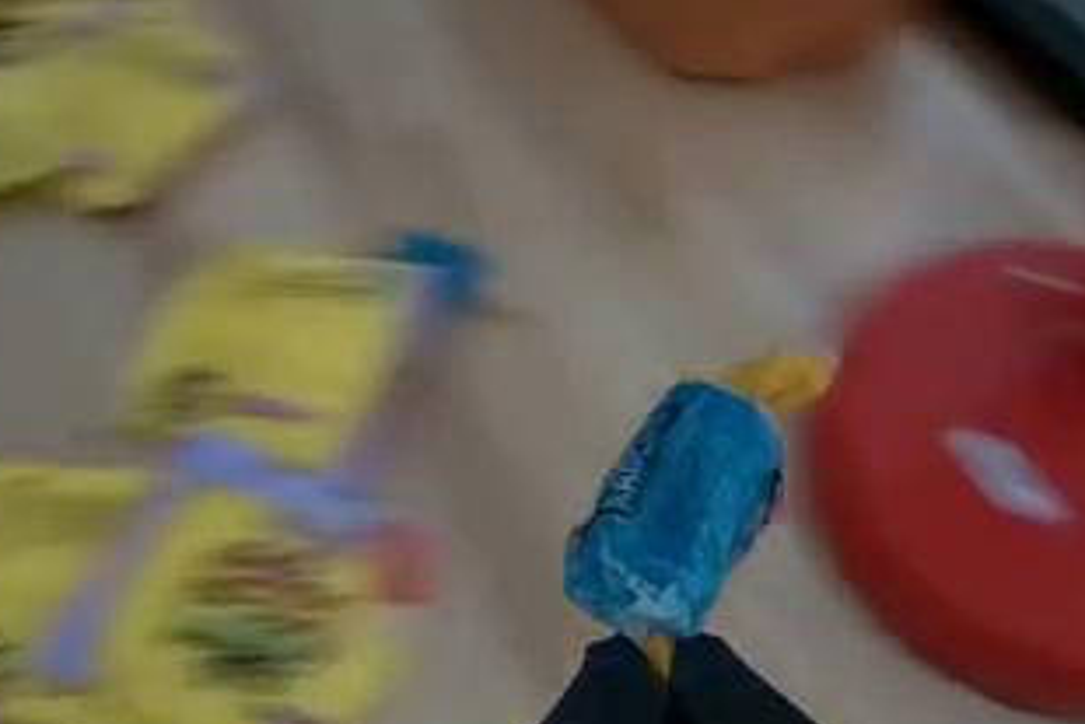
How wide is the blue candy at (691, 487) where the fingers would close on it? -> 16 millimetres
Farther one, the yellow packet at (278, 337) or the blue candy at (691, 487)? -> The yellow packet
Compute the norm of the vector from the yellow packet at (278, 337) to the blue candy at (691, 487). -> 236 millimetres
